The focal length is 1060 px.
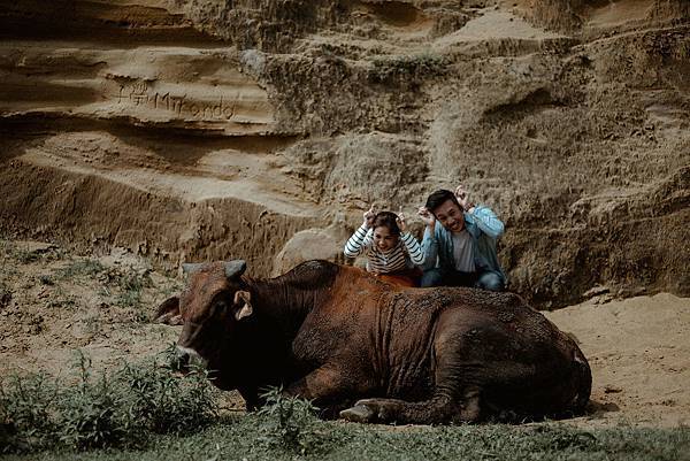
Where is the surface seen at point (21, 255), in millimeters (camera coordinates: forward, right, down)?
(11453, -3498, 273)

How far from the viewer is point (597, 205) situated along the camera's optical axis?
468 inches

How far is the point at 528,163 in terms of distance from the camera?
12086mm

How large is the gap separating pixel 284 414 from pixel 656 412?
319cm

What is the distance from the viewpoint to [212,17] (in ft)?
40.4

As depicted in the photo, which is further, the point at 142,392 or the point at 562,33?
the point at 562,33

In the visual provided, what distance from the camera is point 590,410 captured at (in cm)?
877

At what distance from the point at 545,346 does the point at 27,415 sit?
4061mm

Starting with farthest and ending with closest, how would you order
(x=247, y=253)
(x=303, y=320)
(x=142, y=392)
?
(x=247, y=253) > (x=303, y=320) > (x=142, y=392)

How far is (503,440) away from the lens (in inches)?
278

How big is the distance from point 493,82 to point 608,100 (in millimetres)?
1376

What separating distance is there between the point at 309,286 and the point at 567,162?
13.9 feet

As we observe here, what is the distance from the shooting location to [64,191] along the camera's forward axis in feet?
39.5

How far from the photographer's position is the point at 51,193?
12.0m

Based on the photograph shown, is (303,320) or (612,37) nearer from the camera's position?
(303,320)

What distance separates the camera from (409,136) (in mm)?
12242

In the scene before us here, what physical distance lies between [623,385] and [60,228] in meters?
6.39

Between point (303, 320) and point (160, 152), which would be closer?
point (303, 320)

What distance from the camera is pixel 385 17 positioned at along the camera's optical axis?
1295cm

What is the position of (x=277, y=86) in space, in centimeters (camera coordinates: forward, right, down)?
(1219, -77, -165)

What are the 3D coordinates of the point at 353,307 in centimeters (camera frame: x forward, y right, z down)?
(911, 7, 66)

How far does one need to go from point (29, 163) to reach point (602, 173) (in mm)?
6543

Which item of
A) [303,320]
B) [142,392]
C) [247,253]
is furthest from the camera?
[247,253]
